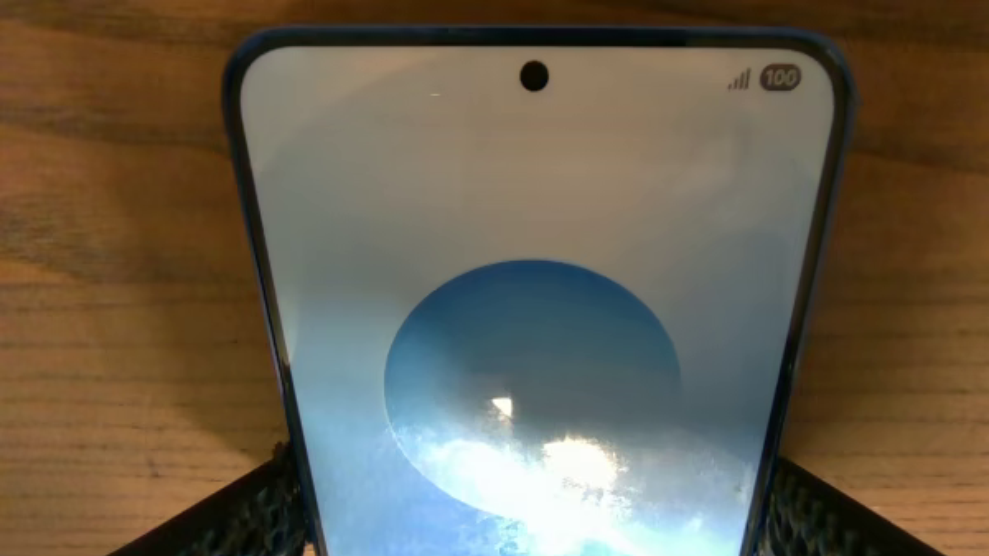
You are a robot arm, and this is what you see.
Looking at the wrist camera feed, what's the up/down separation between the phone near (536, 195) and the gripper's pointing line? Round it.
Answer:
up by 5 cm
